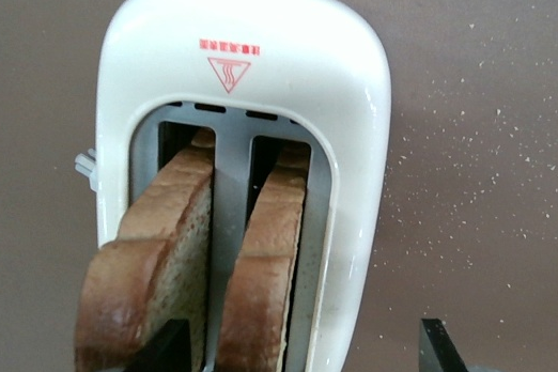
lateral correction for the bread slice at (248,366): Left.
